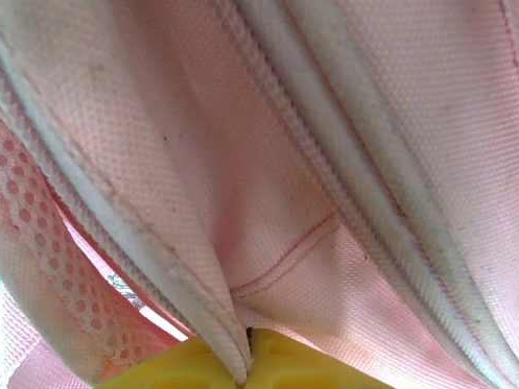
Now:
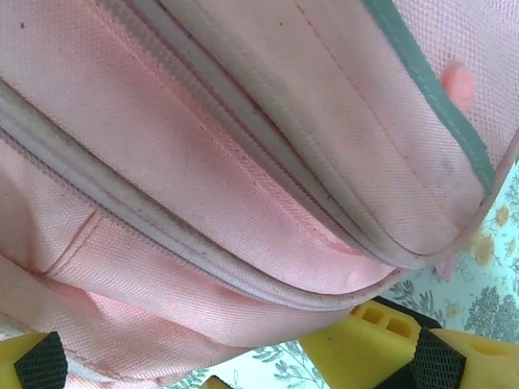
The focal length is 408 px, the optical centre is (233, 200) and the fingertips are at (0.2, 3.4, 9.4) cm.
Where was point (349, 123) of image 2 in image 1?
out of view
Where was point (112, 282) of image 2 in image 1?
[313, 321]
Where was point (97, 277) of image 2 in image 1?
[296, 312]
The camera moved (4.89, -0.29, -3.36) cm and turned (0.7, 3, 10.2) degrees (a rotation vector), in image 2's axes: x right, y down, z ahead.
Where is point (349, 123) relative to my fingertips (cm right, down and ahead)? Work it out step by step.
Match in image 1: out of view, so can't triangulate
Depth by eye ≈ 9.4 cm
Right of the camera = (x - centre x) * depth / focal length = (349 - 233) * 9.4 / 408 = 2.7 cm
Down from the camera = (y - centre y) * depth / focal length = (123 - 200) * 9.4 / 408 = -1.8 cm
Offset = (right, down, depth) - fingertips = (2.7, -1.8, 9.4) - (0.2, 3.4, 9.4) = (2.5, -5.2, 0.0) cm
Between the fingers? no
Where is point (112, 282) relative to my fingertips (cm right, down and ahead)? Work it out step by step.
Match in image 1: (313, 321)
Lens distortion: small
With the camera's turn undone = (313, 321) rotated by (-0.7, -3, -10.2) degrees = (312, 311)
Disparity in x = 312 - 112 = 200 px
Pixels from centre = 312 - 233 = 79 px
Depth = (focal length * move right - pixels from centre * move ahead) / disparity = (408 * 4.89 - 79 * (-3.36)) / 200 = (1995.12 - (-265.44)) / 200 = 2260.56 / 200 = 11.3 cm
Right of the camera = (x - centre x) * depth / focal length = (112 - 233) * 11.3 / 408 = -3.4 cm
Down from the camera = (y - centre y) * depth / focal length = (282 - 200) * 11.3 / 408 = 2.3 cm
Offset = (right, down, depth) - fingertips = (-3.4, 2.3, 11.3) - (0.2, 3.4, 9.4) = (-3.6, -1.1, 1.9) cm
Between the fingers? no
